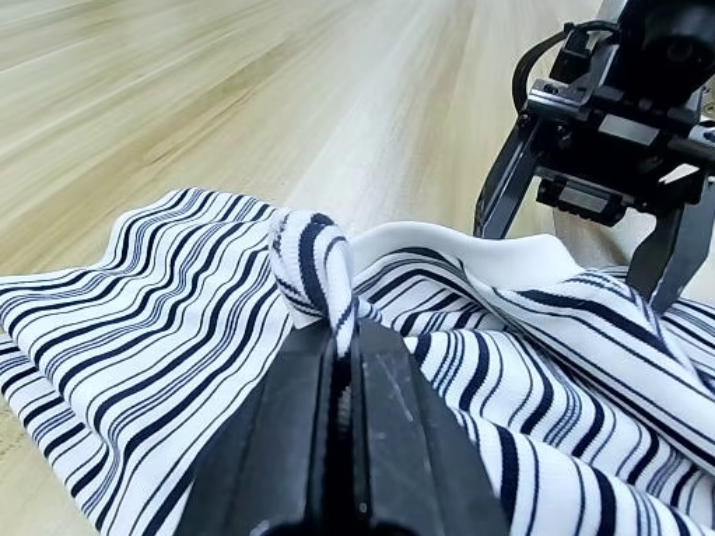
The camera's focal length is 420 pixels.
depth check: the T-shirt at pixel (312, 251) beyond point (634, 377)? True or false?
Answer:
false
